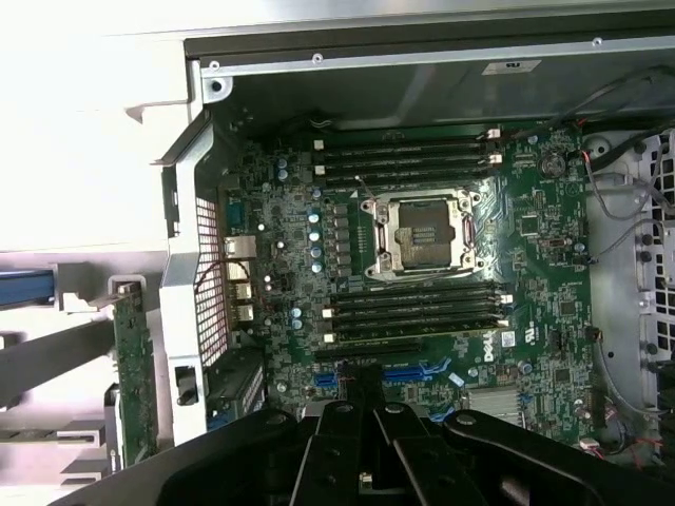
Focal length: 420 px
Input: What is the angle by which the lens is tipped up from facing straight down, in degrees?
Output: Approximately 1°
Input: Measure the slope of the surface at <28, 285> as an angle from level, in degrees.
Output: Approximately 89°
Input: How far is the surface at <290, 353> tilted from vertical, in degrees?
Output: Approximately 88°
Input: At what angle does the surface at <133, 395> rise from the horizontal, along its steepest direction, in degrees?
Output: Approximately 88°
